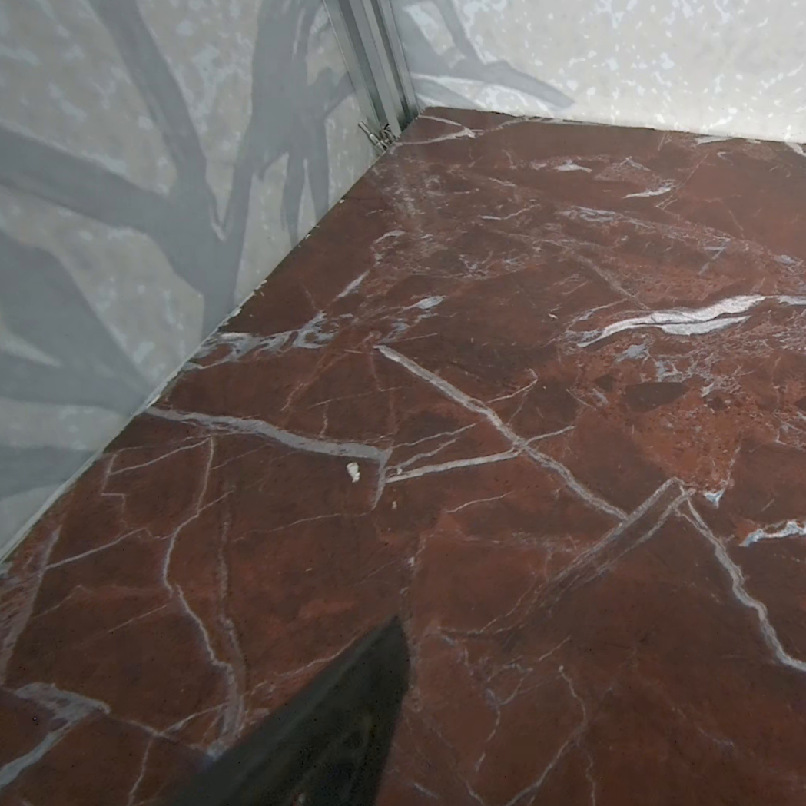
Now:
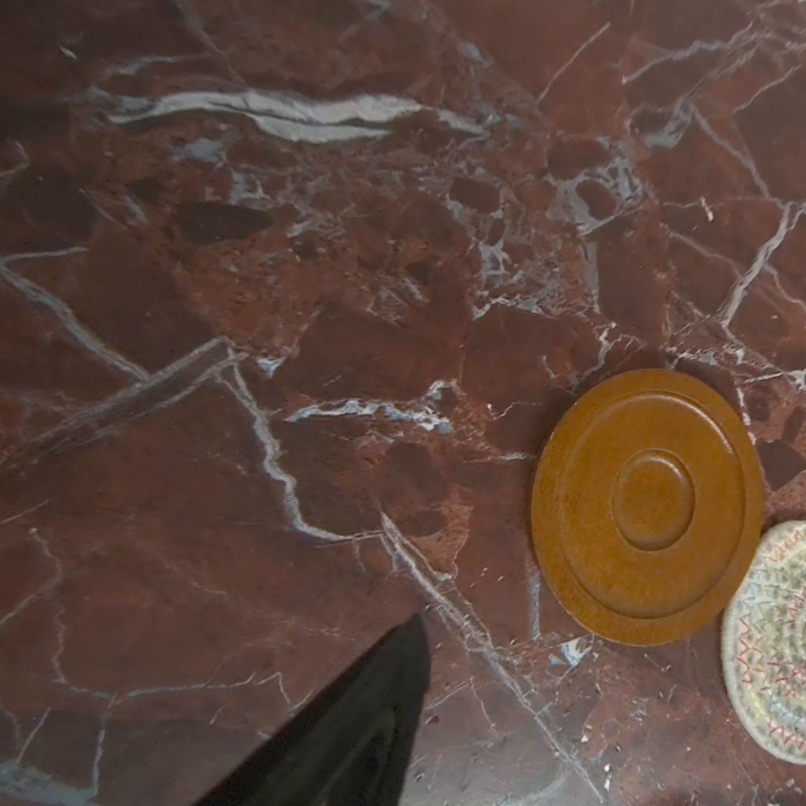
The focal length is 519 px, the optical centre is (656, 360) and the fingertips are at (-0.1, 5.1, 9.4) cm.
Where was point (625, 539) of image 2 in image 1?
out of view
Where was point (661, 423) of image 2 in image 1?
out of view
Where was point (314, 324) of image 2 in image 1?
[739, 458]
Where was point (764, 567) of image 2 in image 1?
out of view
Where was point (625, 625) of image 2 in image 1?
out of view
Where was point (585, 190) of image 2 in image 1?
out of view
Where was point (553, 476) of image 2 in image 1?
out of view
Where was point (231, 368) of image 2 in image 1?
[685, 502]
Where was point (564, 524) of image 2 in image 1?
out of view
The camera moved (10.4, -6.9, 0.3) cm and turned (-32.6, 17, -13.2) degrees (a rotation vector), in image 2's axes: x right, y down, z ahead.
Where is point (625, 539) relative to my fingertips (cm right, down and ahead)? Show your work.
In image 1: out of view, so can't triangulate
Estimated depth ≈ 22.2 cm
Right of the camera ≈ -1.3 cm
Down from the camera ≈ 7.2 cm
Offset = (right, down, depth) - fingertips = (-1.3, 7.2, 22.2) - (-0.1, 5.1, 9.4) = (-1.2, 2.1, 12.8) cm
Would closing now pinch that exact spot? no
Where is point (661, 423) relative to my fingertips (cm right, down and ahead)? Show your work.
In image 1: out of view, so can't triangulate
Estimated depth ≈ 23.4 cm
Right of the camera = (x - centre x) × depth / focal length = (661 - 656) × 23.4 / 519 = 0.2 cm
Down from the camera = (y - centre y) × depth / focal length = (423 - 360) × 23.4 / 519 = 2.8 cm
Offset = (right, down, depth) - fingertips = (0.2, 2.8, 23.4) - (-0.1, 5.1, 9.4) = (0.3, -2.3, 14.0) cm
Would closing now pinch that exact spot? no
